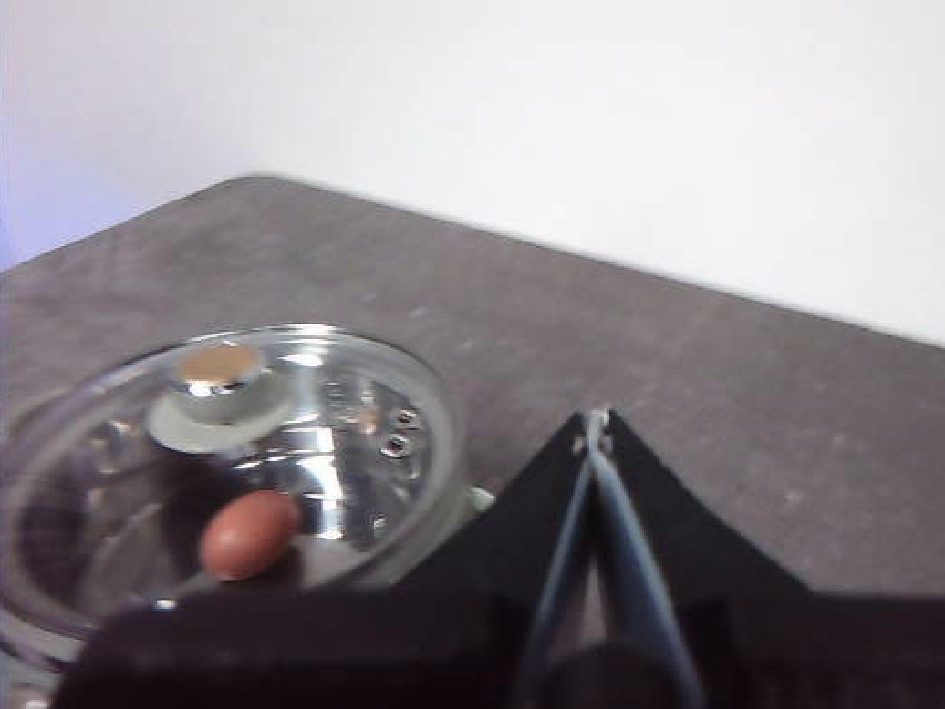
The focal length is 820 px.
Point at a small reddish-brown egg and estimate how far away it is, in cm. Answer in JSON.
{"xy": [249, 533], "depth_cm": 45.5}
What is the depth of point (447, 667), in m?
0.052
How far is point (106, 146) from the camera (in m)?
1.229
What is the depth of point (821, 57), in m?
0.736
